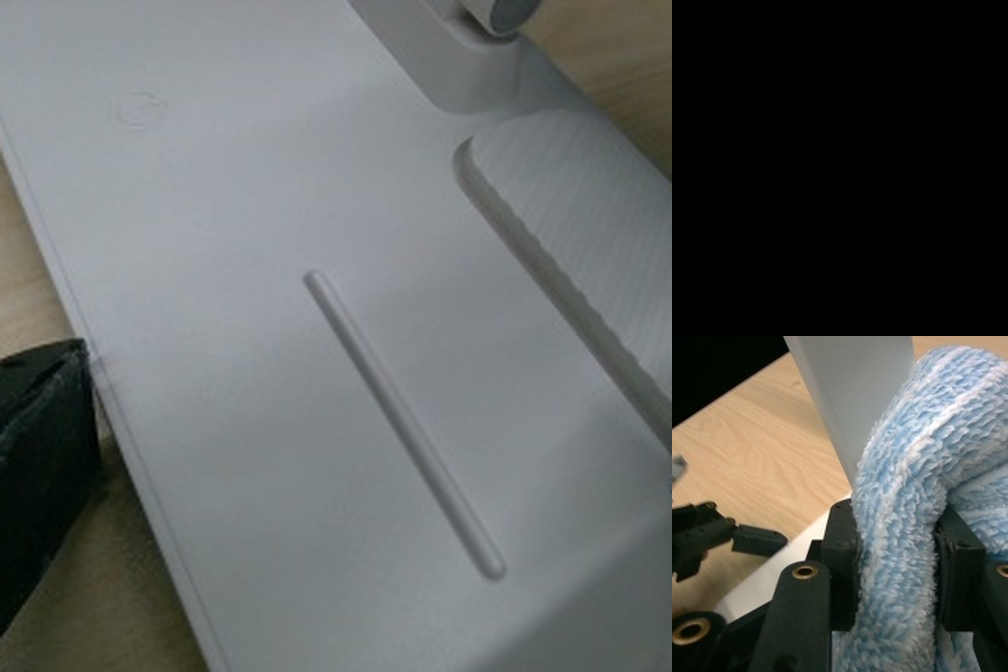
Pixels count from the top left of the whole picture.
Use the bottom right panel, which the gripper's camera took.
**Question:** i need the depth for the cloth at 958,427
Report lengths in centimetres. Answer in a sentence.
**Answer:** In camera coordinates, the cloth at 958,427 has a depth of 7.4cm.

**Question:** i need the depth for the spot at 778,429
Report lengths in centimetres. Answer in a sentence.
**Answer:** In camera coordinates, the spot at 778,429 has a depth of 39.8cm.

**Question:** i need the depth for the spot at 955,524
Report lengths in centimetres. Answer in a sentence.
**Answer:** In camera coordinates, the spot at 955,524 has a depth of 8.0cm.

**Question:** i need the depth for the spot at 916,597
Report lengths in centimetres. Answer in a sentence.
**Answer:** In camera coordinates, the spot at 916,597 has a depth of 7.3cm.

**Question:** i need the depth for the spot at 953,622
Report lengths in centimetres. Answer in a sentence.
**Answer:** In camera coordinates, the spot at 953,622 has a depth of 7.3cm.

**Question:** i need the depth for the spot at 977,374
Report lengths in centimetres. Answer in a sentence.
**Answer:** In camera coordinates, the spot at 977,374 has a depth of 7.5cm.

